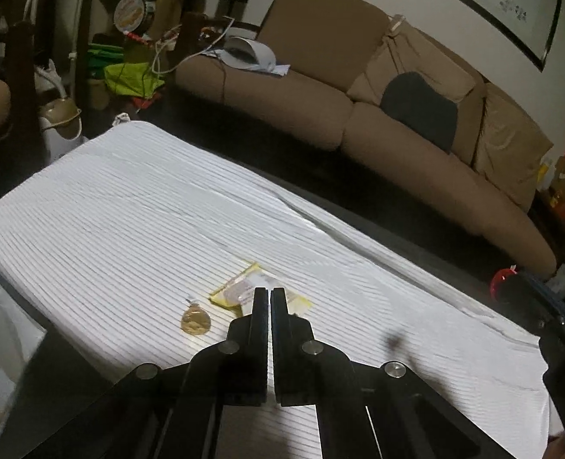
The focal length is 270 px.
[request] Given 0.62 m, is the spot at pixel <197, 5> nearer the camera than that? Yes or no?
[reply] no
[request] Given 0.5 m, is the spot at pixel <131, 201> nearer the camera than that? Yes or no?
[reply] yes
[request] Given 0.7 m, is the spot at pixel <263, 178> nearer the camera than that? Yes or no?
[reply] yes
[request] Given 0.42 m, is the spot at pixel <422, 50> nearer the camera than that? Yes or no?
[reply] no
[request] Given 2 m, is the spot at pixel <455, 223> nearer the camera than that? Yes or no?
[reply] yes
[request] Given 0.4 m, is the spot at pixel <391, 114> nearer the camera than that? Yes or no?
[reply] no
